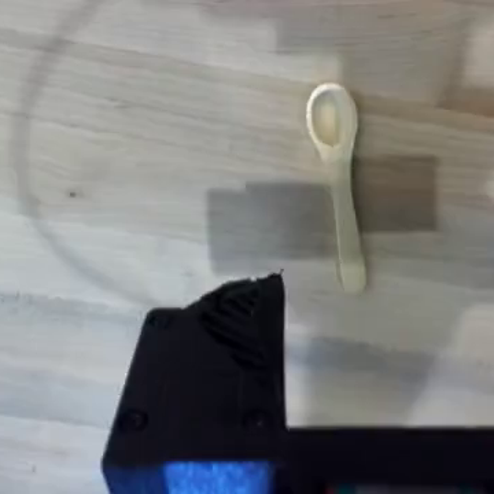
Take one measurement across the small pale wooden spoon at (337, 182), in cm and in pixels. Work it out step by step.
Real size: about 11.1 cm
Endpoints: (328, 82), (347, 291)
Apparent size = sqrt((347 - 328)^2 + (291 - 82)^2) = 210 px
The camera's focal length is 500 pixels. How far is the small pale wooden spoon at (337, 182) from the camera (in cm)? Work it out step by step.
Distance = focal length * real size / apparent size = 500 * 11.1 / 210 = 26.4 cm
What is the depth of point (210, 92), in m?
0.242
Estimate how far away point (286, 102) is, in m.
0.243
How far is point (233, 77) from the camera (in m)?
0.239
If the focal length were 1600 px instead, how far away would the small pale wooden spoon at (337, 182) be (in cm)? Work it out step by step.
Distance = focal length * real size / apparent size = 1600 * 11.1 / 210 = 84.6 cm
